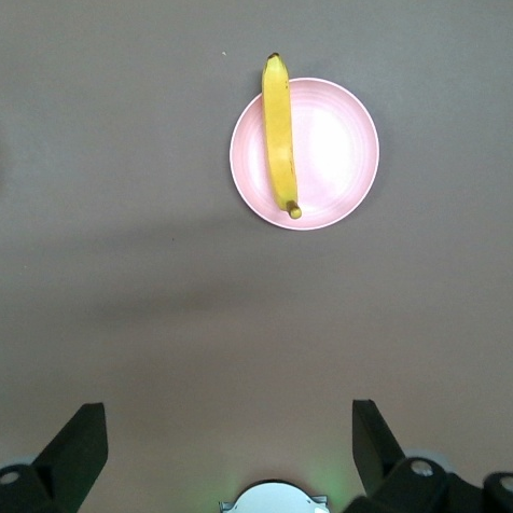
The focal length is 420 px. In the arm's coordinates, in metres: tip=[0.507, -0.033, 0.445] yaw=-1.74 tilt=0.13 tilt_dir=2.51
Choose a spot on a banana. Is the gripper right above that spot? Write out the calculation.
Banana: pixel (274, 77)
Where the gripper would land: (264, 225)
Offset right in the image ≈ 0.016 m
Offset up in the image ≈ 0.187 m
Image right, in the arm's axes = (cos(yaw), sin(yaw)) = (cos(-1.74), sin(-1.74)) = (-0.168, -0.986)
Image up, in the arm's axes = (-sin(yaw), cos(yaw)) = (0.986, -0.168)
Move = offset right × image right + offset up × image up = 0.016 × (-0.168, -0.986) + 0.187 × (0.986, -0.168) = (0.182, -0.047) m
New position = tip + move = (0.507, -0.033) + (0.182, -0.047) = (0.689, -0.080) m
Length of the move = √(0.182² + (-0.047)²) = 0.188 m
Lined up (within 0.02 m)? 0.188 ≥ 0.02, so no
